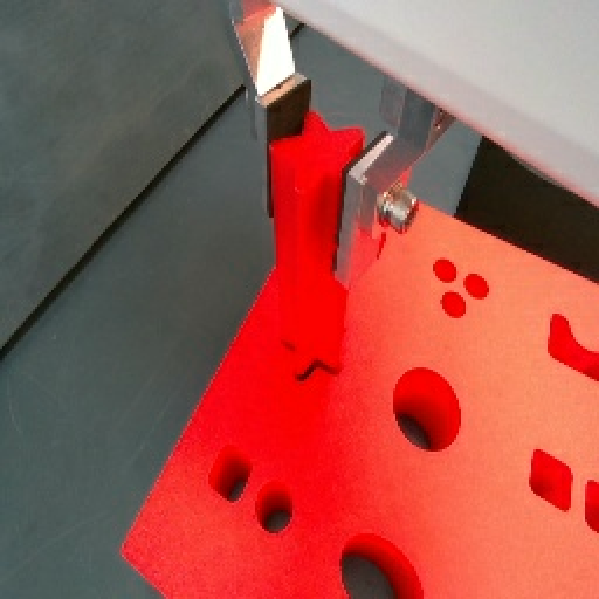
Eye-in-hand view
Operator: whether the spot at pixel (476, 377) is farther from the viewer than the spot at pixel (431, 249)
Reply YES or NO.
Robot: NO
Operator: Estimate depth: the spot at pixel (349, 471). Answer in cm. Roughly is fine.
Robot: ~18cm
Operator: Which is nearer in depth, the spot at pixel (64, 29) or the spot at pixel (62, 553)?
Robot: the spot at pixel (62, 553)
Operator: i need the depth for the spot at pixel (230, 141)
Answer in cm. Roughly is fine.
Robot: ~37cm
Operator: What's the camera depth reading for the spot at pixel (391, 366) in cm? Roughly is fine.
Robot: ~20cm
